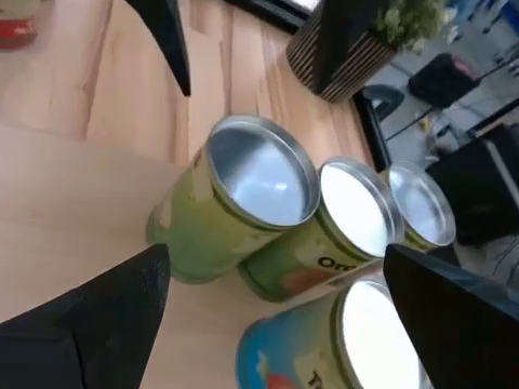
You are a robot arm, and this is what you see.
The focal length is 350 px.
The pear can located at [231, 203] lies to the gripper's left.
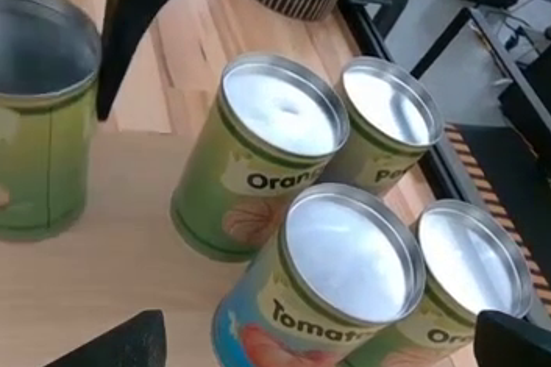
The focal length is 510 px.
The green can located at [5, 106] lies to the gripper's left.
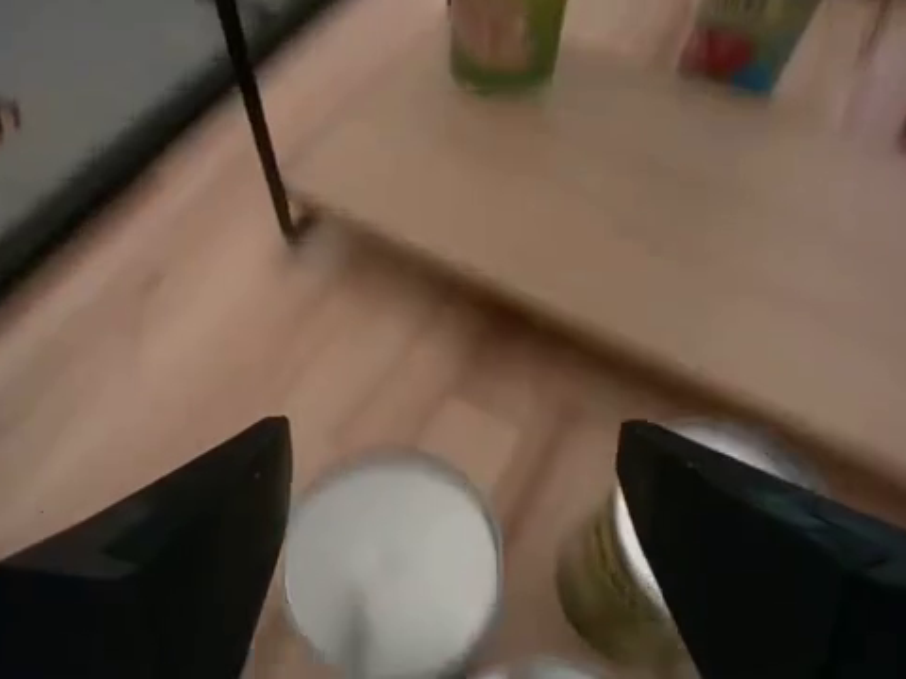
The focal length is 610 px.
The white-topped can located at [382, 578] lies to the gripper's left.
